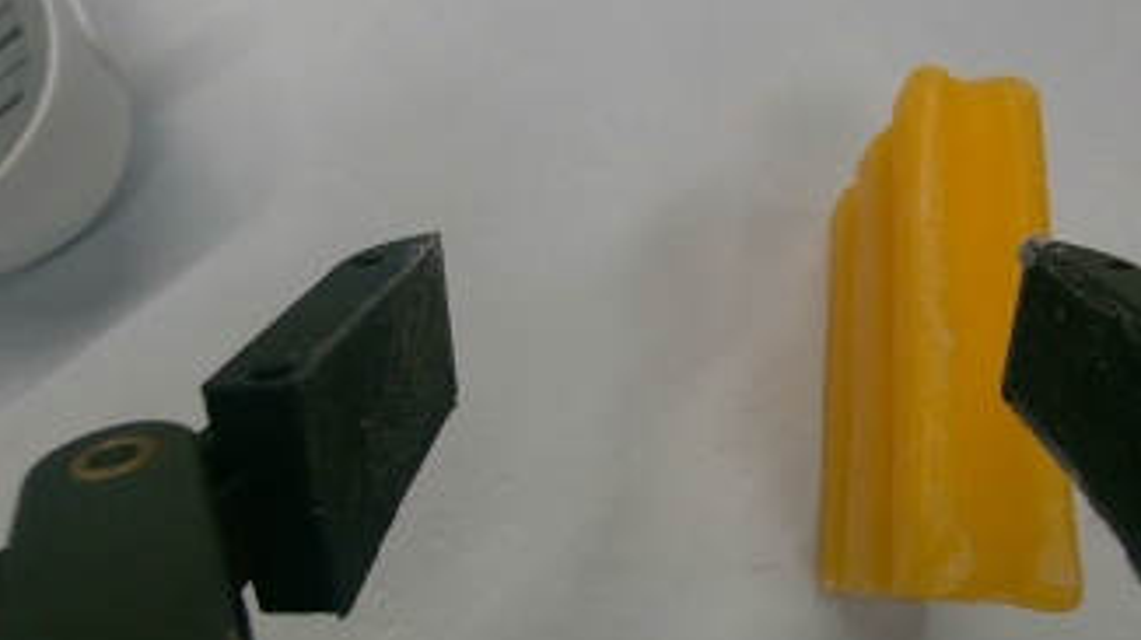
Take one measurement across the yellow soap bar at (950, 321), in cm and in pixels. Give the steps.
Actual size ≈ 10.4 cm
Endpoints: (950, 78), (950, 596)
Size in the image = 596 - 78 = 518 px
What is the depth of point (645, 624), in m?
0.182
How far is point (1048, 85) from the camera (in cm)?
24.5
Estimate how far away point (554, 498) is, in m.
0.191
